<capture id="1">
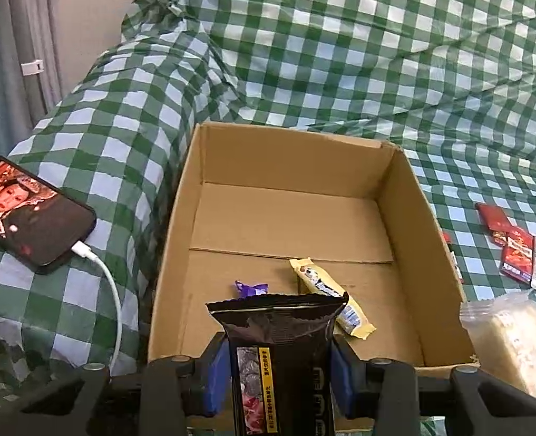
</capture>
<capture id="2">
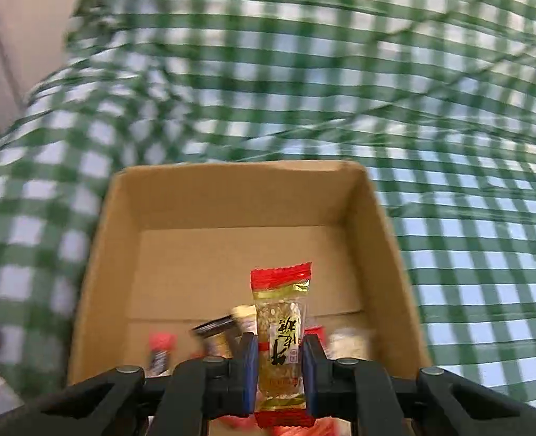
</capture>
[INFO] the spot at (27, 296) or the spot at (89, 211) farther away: The spot at (89, 211)
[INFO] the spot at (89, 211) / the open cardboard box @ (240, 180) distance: 172 millimetres
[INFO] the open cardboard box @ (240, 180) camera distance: 441 millimetres
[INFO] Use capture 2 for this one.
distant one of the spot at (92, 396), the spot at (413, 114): The spot at (413, 114)
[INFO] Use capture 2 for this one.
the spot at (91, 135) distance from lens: 442 millimetres
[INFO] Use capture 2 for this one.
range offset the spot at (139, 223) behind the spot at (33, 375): 212 millimetres
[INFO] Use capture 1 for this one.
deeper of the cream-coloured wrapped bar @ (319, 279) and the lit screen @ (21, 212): The cream-coloured wrapped bar
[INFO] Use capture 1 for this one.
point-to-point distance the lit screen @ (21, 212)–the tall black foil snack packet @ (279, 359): 272 millimetres
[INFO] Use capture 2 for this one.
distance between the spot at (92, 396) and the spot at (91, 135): 430 millimetres
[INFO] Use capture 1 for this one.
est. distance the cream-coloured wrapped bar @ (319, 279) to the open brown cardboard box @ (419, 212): 147 millimetres
